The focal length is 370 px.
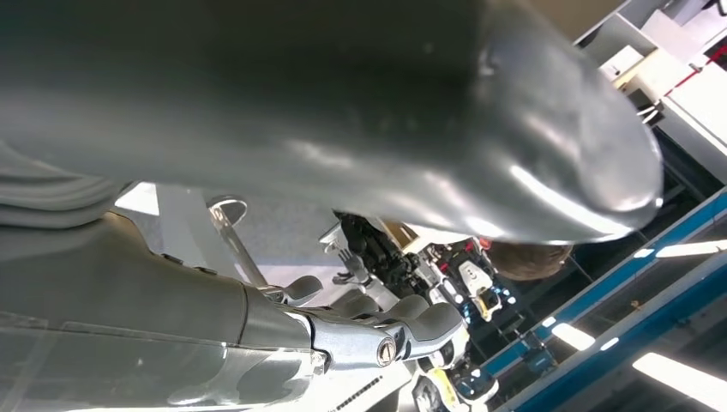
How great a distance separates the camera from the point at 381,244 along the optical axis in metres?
2.13

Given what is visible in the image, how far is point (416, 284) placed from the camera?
2.08 m

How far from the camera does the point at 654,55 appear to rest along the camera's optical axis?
2.34m

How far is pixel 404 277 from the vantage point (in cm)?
202.9

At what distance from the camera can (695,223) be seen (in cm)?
416.7

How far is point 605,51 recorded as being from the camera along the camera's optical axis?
2.55m

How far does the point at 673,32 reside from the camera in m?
3.33

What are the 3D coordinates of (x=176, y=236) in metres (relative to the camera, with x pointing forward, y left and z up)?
(1.512, 0.764, -0.105)

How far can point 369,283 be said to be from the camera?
2004mm

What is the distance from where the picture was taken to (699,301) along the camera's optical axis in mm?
3051

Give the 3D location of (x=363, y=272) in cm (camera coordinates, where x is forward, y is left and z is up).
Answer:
(198.8, -0.9, -33.0)

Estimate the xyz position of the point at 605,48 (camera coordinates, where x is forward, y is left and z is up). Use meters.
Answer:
(2.550, -1.699, 1.133)
